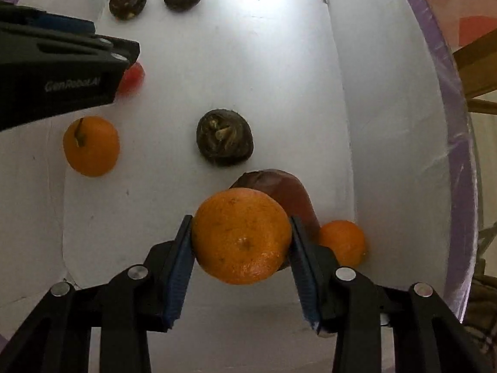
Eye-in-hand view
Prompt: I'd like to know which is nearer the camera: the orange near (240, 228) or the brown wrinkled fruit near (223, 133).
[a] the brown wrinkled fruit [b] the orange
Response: b

